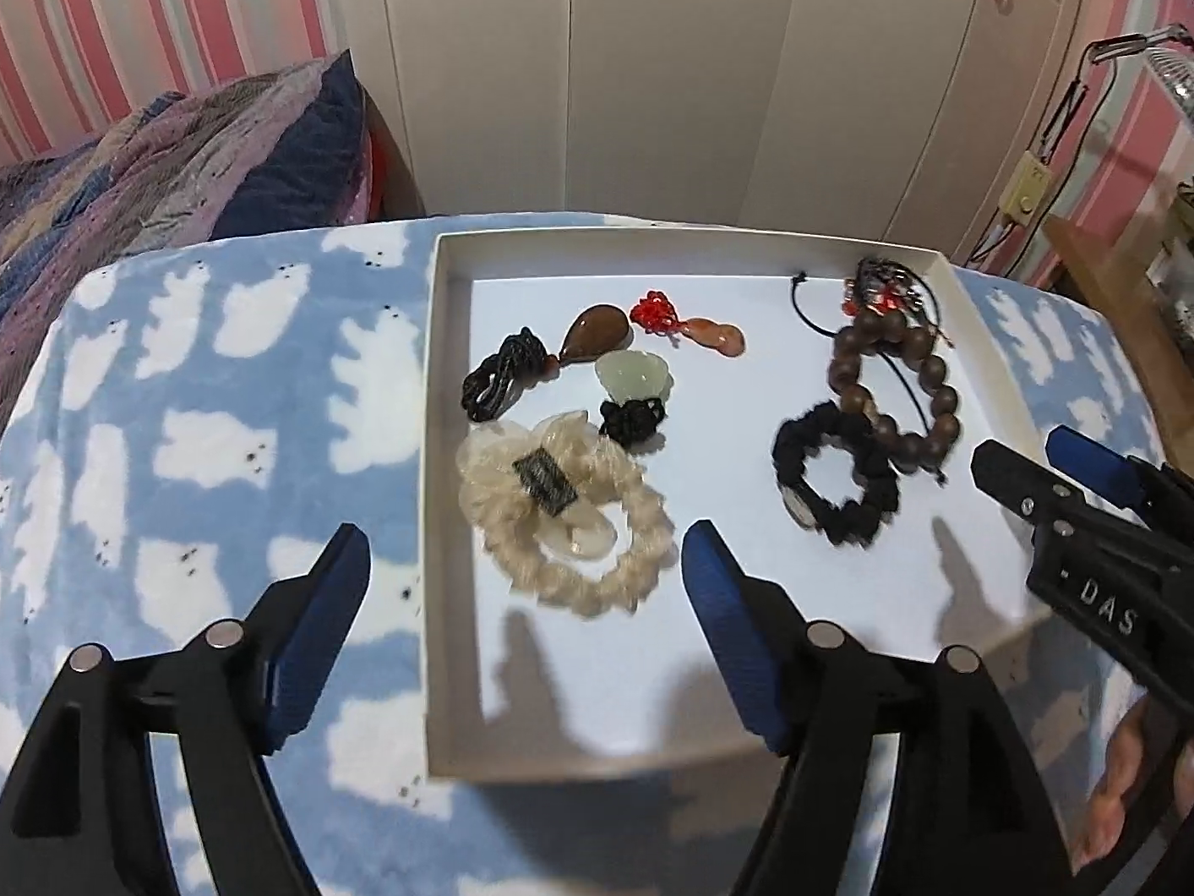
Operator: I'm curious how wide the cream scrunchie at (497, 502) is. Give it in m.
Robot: 0.065
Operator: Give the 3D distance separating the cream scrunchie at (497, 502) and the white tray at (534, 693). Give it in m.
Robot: 0.075
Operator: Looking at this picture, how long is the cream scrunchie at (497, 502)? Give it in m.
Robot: 0.095
